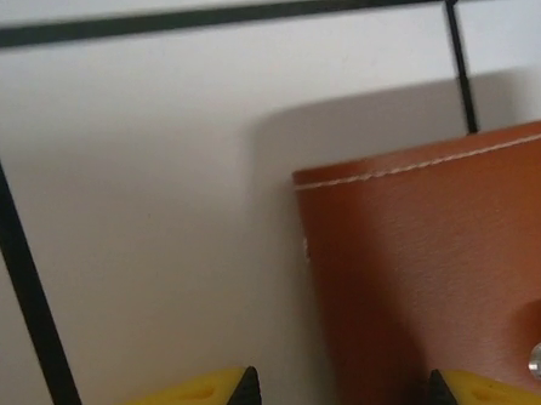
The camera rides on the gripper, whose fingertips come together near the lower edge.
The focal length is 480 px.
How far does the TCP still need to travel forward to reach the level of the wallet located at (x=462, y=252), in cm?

1.4 centimeters

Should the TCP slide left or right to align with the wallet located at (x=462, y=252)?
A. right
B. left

A

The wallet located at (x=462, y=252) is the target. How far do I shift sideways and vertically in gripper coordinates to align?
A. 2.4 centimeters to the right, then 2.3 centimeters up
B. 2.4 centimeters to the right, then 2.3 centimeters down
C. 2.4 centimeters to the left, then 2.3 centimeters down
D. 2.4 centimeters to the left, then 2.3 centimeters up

A

